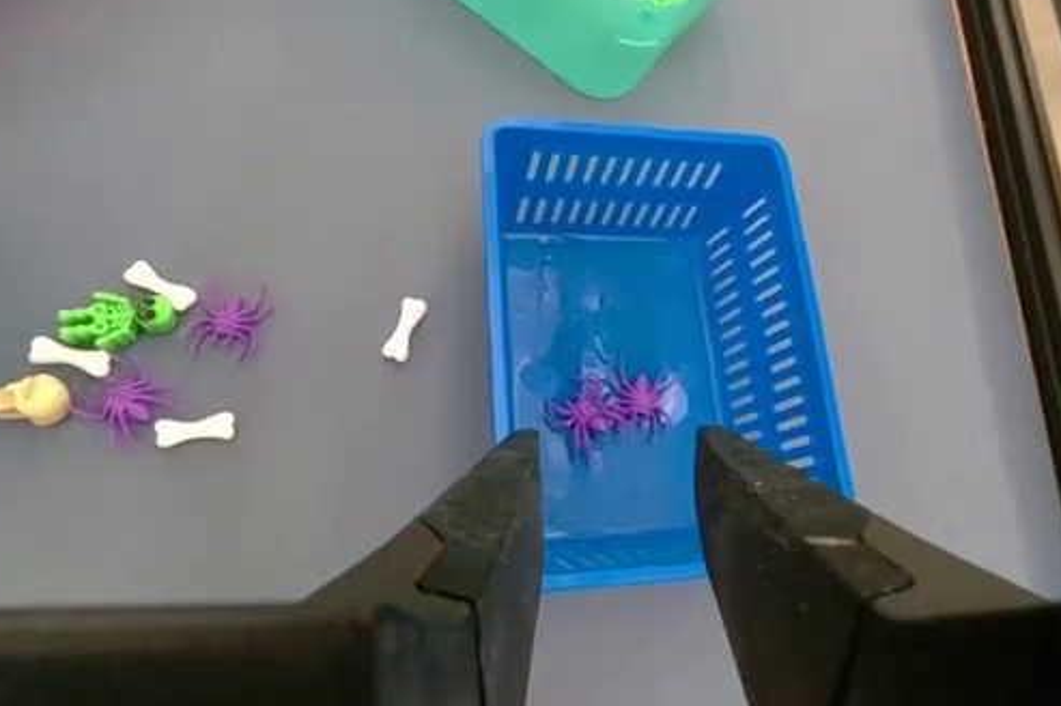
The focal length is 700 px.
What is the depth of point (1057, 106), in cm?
161.3
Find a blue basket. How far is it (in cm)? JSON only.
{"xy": [663, 354], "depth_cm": 28.3}
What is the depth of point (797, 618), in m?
0.072
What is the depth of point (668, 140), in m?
0.250
